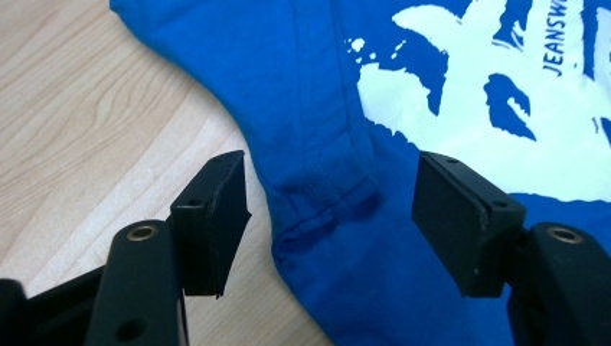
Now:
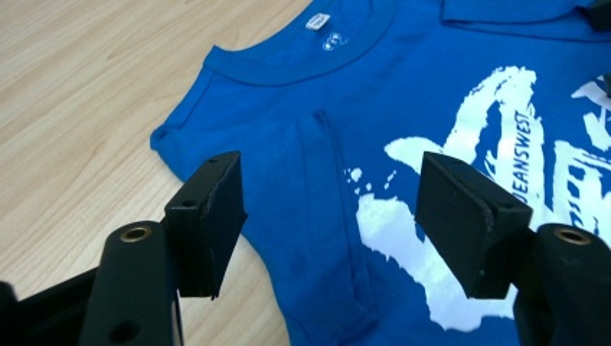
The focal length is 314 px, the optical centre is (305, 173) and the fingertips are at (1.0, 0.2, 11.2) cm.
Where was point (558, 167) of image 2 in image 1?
[600, 36]
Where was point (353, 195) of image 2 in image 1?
[354, 65]
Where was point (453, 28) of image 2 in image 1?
out of view
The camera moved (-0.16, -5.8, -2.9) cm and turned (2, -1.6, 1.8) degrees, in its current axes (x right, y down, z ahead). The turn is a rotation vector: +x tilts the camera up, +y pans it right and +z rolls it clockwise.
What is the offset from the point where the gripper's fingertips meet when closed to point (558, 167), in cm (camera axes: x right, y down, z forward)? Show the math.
Match in image 1: (600, 36)
Lens distortion: small
Without the rotation = (600, 36) rotated by (-2, 1.6, -1.8) degrees = (608, 36)
Disparity in y = 36 - 167 = -131 px
Pixels from centre = 36 - 173 = -137 px
Depth = (focal length * move down - pixels from centre * move ahead) / disparity = (314 * (-5.8) - (-137) * (-2.9)) / (-131) = (-1821.2 - 397.3) / (-131) = -2218.5 / (-131) = 16.9 cm
Right of the camera ≈ 13.8 cm
Down from the camera ≈ -0.3 cm
Offset = (right, down, depth) - fingertips = (13.8, -0.3, 16.9) - (1.0, 0.2, 11.2) = (12.8, -0.5, 5.7) cm
Is that point where the fingertips would close? no
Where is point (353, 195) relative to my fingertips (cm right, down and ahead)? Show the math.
Match in image 1: (354, 65)
Lens distortion: small
Without the rotation = (354, 65) rotated by (-2, 1.6, -1.8) degrees = (359, 75)
Disparity in y = 75 - 195 = -120 px
Pixels from centre = 75 - 173 = -98 px
Depth = (focal length * move down - pixels from centre * move ahead) / disparity = (314 * (-5.8) - (-98) * (-2.9)) / (-120) = (-1821.2 - 284.2) / (-120) = -2105.4 / (-120) = 17.5 cm
Right of the camera = (x - centre x) * depth / focal length = (353 - 305) * 17.5 / 314 = 2.7 cm
Down from the camera = (y - centre y) * depth / focal length = (195 - 173) * 17.5 / 314 = 1.2 cm
Offset = (right, down, depth) - fingertips = (2.7, 1.2, 17.5) - (1.0, 0.2, 11.2) = (1.7, 1.0, 6.3) cm
Is that point where the fingertips would close? no
